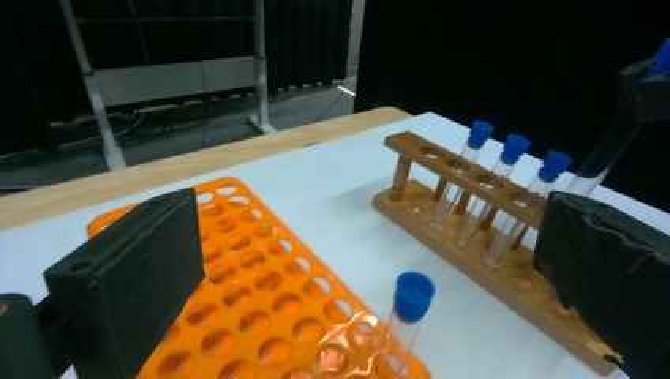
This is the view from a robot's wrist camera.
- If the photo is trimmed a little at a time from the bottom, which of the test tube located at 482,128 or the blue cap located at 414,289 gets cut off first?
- the blue cap
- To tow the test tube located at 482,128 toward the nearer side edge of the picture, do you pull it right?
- yes
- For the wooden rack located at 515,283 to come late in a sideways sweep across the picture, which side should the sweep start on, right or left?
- left
